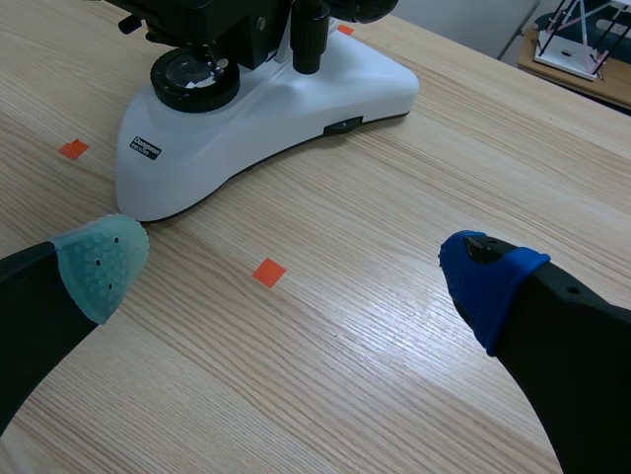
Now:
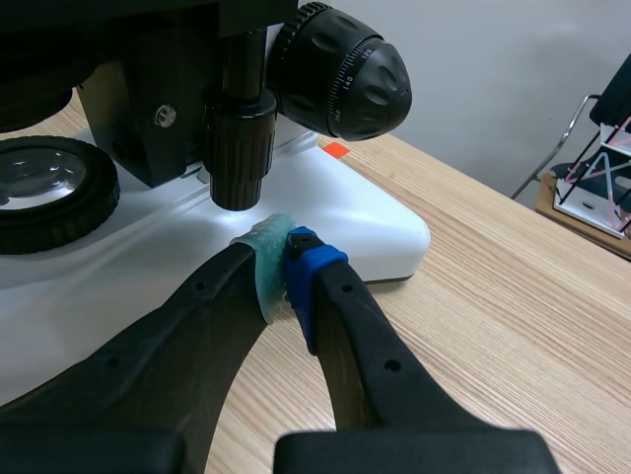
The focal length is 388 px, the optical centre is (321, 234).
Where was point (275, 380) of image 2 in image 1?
[336, 178]
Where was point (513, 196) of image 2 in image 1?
[499, 54]
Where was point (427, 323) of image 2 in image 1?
[421, 141]
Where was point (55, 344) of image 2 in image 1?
[226, 161]
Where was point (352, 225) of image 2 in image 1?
[369, 81]
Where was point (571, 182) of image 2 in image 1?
[550, 32]
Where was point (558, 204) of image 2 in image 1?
[538, 56]
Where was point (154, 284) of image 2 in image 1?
[269, 124]
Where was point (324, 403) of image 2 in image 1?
[366, 186]
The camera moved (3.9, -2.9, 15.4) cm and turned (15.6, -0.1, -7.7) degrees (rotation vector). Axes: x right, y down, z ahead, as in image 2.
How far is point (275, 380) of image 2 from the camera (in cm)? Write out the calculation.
Match in image 1: (336, 178)
Lens distortion: small
Corrected for the turn = (336, 178) rotated by (-15.6, 0.1, 7.7) degrees = (337, 287)
Disparity in y = 287 - 380 = -93 px
Pixels from centre = 287 - 234 = 53 px
Depth = (focal length · move down - pixels from centre · move ahead) / disparity = (388 · (-2.9) - 53 · 15.4) / (-93) = (-1125.2 - 816.2) / (-93) = -1941.4 / (-93) = 20.9 cm
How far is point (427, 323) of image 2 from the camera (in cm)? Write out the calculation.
Match in image 1: (421, 141)
Lens distortion: small
Corrected for the turn = (421, 141) rotated by (-15.6, 0.1, 7.7) degrees = (424, 262)
Disparity in y = 262 - 323 = -61 px
Pixels from centre = 262 - 234 = 28 px
Depth = (focal length · move down - pixels from centre · move ahead) / disparity = (388 · (-2.9) - 28 · 15.4) / (-61) = (-1125.2 - 431.2) / (-61) = -1556.4 / (-61) = 25.5 cm
